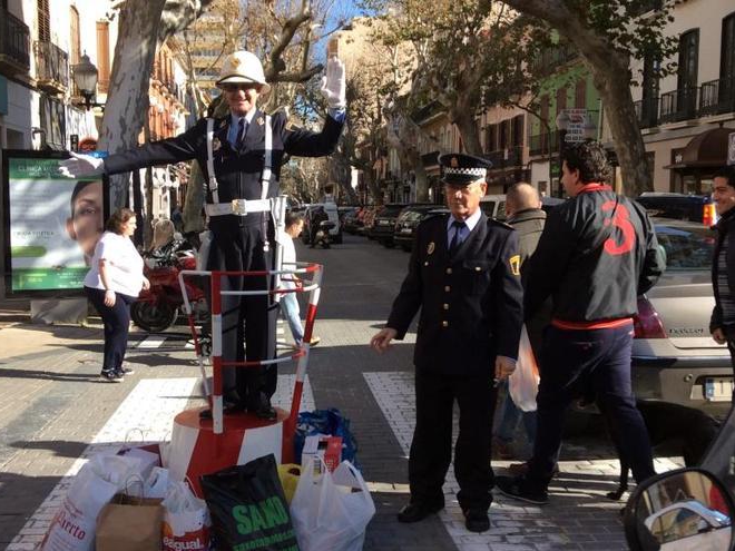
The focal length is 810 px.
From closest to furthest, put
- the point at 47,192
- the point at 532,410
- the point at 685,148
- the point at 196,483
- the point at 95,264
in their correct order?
the point at 196,483 < the point at 532,410 < the point at 95,264 < the point at 47,192 < the point at 685,148

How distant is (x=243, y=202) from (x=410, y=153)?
1451 inches

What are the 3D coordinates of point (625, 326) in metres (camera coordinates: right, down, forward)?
(1.31, 0.26, 4.21)

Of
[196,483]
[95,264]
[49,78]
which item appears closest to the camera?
[196,483]

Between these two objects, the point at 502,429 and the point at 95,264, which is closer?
the point at 502,429

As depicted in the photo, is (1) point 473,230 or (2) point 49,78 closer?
(1) point 473,230

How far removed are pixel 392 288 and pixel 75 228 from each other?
7.06 metres

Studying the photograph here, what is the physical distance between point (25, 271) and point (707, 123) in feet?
71.6

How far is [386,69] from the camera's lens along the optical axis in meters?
43.9

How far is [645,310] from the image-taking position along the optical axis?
4966mm

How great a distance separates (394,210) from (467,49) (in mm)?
7833

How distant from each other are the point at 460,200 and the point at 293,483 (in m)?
1.60

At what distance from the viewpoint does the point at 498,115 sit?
50.7 meters

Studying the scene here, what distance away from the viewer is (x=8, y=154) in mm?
10471

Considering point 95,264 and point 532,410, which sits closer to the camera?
point 532,410

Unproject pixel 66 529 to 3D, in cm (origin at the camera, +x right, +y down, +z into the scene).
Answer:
(-127, 107, 334)

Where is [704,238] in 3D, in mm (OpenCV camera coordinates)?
(2549, -279, 6288)

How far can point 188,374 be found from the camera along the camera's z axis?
7.99 metres

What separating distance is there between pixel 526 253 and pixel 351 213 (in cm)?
4215

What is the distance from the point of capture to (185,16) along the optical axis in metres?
12.3

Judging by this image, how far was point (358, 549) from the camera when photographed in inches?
139

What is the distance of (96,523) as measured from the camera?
130 inches

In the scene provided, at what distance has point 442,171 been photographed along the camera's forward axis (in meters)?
4.23
